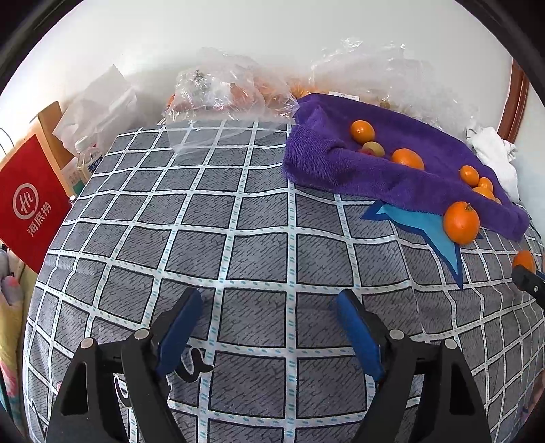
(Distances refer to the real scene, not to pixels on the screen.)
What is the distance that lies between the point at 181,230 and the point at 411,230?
0.189 m

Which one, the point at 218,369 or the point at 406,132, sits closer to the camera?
the point at 218,369

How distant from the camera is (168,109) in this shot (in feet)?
0.725

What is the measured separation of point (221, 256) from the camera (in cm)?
13.2

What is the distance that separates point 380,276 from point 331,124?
174mm

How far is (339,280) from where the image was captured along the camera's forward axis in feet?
0.397

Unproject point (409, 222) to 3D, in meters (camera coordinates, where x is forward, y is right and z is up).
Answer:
(0.158, 0.126, 0.014)

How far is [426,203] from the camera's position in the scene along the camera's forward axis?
156mm

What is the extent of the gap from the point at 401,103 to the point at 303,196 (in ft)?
1.177

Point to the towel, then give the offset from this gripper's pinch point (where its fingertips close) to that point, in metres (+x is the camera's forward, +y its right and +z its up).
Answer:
(375, 170), offset (0.019, 0.087, 0.089)

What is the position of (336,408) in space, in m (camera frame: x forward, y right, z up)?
(0.074, 0.033, -0.085)

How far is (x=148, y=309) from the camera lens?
0.105 m

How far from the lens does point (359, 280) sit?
4.79 inches

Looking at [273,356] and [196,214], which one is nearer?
[273,356]

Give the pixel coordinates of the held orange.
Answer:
(524, 261)

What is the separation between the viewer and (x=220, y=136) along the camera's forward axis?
8.88 inches

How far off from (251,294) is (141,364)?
0.242 feet

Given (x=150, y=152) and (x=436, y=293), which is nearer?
(x=436, y=293)

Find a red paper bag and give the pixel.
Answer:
(29, 204)

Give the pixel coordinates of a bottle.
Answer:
[87,160]

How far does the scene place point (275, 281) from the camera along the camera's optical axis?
12.1cm
